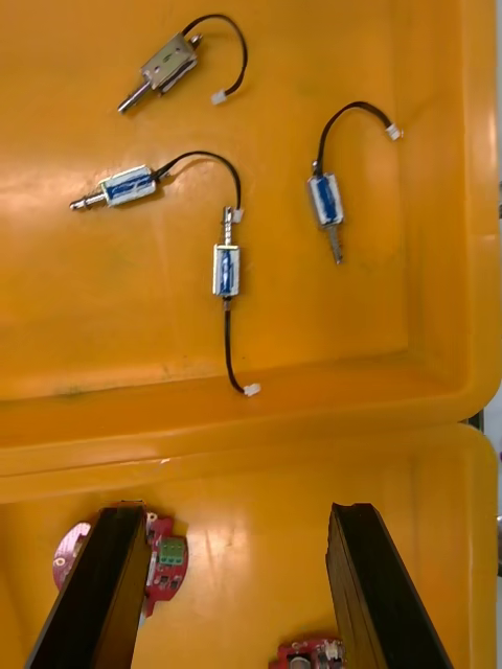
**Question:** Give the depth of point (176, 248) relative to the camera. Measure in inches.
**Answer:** 10.1 in

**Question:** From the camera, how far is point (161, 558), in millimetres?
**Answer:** 276 mm

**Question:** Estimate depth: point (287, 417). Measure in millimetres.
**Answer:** 208 mm

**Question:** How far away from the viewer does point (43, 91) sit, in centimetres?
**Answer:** 23.8 cm

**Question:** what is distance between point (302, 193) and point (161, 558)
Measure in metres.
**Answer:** 0.256 m

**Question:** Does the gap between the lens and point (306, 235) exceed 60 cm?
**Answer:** nope

